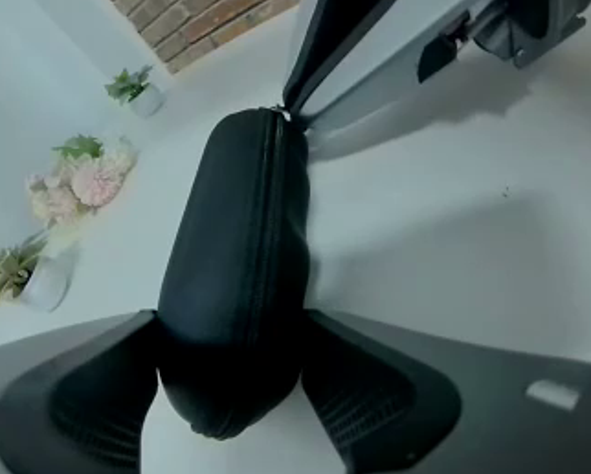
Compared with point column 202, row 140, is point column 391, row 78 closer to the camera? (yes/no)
yes

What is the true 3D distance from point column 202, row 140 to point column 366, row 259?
8.4 inches

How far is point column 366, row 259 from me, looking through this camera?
5.4 inches

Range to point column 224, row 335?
3.2 inches

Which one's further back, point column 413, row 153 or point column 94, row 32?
point column 94, row 32

